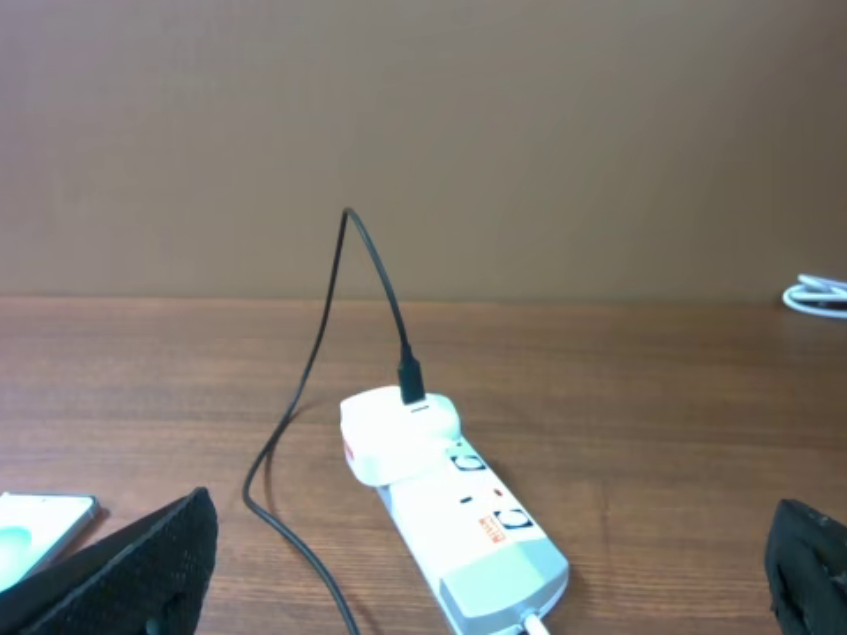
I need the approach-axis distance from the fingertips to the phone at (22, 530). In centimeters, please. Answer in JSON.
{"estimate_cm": 17.2}

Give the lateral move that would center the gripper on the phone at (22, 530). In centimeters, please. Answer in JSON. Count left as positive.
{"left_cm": 27.2}

